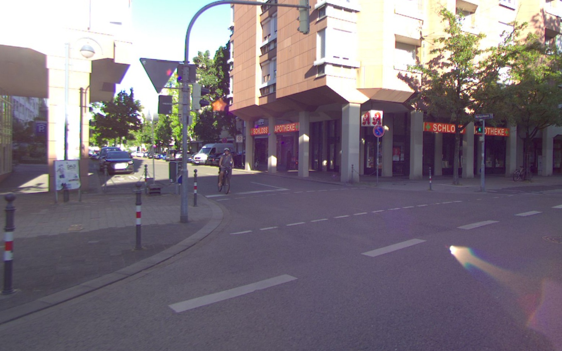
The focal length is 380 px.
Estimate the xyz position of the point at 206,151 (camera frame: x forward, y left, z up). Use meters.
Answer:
(47.07, 8.97, 2.85)

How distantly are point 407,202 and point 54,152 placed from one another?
1256 cm

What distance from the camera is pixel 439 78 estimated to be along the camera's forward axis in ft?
60.0

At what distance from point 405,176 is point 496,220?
16034 mm

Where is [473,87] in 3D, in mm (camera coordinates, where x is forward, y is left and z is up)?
(19930, -10488, 4597)

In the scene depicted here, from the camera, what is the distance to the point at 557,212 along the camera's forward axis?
31.9 feet

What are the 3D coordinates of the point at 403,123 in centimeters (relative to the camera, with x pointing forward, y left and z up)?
(3206, -1056, 428)

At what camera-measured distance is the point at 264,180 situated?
823 inches

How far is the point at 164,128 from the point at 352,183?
5473 cm

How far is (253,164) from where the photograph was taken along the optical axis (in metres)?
39.5

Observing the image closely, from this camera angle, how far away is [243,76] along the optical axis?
3041 centimetres

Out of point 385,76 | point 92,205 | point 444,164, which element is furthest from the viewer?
point 444,164

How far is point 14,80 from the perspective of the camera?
2089 centimetres

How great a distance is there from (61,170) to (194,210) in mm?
4925

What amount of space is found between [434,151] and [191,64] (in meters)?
22.8

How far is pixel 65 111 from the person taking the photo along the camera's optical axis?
14472mm

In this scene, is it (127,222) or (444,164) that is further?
(444,164)

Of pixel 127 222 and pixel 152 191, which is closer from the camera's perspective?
pixel 127 222

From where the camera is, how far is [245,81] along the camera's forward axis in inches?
1178

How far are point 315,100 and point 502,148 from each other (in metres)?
18.6

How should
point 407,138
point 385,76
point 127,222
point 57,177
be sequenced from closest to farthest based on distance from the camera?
point 127,222
point 57,177
point 385,76
point 407,138

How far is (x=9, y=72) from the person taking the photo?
744 inches

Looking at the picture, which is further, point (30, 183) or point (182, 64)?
point (30, 183)
